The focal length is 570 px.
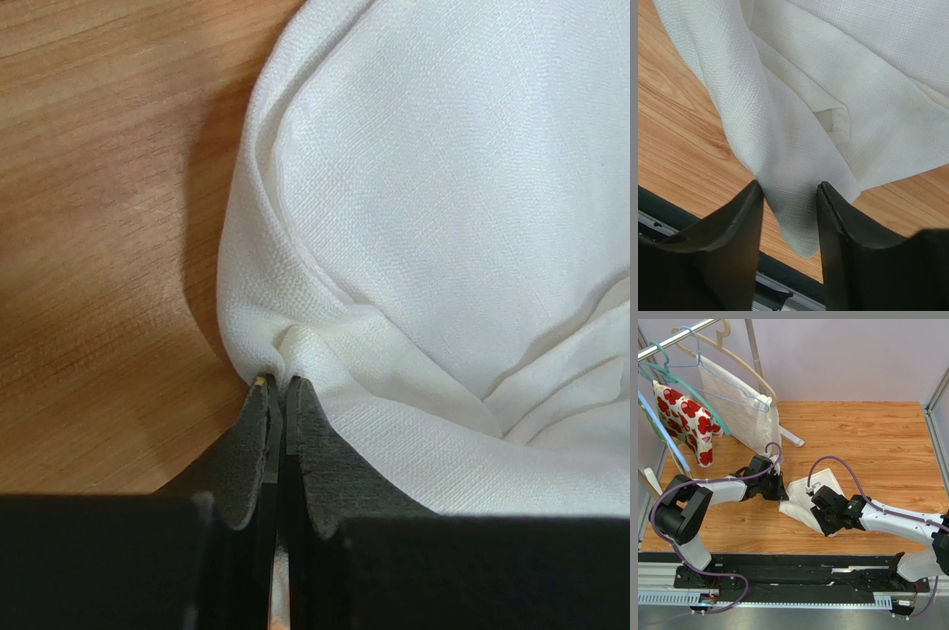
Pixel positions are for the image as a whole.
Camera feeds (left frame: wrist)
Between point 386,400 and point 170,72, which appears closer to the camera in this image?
point 170,72

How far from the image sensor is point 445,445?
6.62 inches

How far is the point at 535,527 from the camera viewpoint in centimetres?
3.3

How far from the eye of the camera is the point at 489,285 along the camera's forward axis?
18.8 cm

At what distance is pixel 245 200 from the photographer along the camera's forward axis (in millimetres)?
132

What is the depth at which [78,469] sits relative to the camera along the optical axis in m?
0.132

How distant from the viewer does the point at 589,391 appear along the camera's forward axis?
0.729ft

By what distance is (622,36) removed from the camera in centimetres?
19.3

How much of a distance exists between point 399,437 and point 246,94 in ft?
0.327

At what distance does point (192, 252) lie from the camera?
13.3cm

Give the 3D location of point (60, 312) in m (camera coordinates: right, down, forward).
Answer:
(-0.055, 0.000, 0.120)

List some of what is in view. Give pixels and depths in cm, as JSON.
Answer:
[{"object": "napkin", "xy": [509, 197], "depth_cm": 18.2}]

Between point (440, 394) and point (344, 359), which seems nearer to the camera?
point (344, 359)

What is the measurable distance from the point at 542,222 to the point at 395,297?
0.064 meters

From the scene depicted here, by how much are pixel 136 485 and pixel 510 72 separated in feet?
0.513

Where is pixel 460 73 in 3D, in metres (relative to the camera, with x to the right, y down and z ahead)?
(0.040, -0.067, 0.160)

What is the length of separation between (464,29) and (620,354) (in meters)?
0.143

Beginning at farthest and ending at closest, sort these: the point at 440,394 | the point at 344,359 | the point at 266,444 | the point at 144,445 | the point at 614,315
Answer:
the point at 614,315 → the point at 440,394 → the point at 344,359 → the point at 144,445 → the point at 266,444
